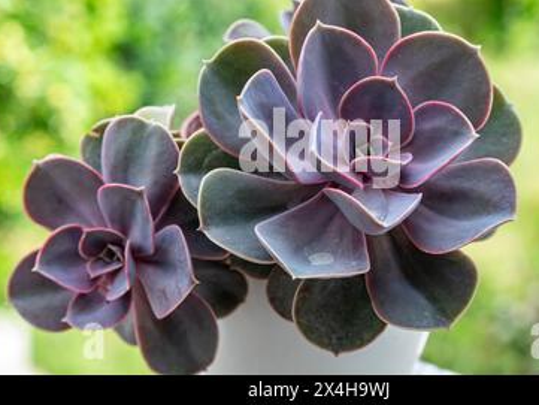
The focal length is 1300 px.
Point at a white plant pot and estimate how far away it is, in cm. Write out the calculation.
Position in the image: (297, 354)
Endpoints: (220, 337), (418, 357)
Size in the image = sqrt((418 - 220)^2 + (357 - 337)^2) = 199 px
True size: about 8.8 cm
Depth = focal length * true size / size in the image = 1300 * 8.8 / 199 = 57.5 cm
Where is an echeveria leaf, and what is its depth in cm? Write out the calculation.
Position in the image: (244, 208)
Endpoints: (200, 224), (315, 187)
Size in the image = sqrt((315 - 200)^2 + (224 - 187)^2) = 121 px
True size: about 4.9 cm
Depth = focal length * true size / size in the image = 1300 * 4.9 / 121 = 52.6 cm
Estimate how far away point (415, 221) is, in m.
0.53
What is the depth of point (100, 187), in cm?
55.6
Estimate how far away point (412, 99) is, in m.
0.55
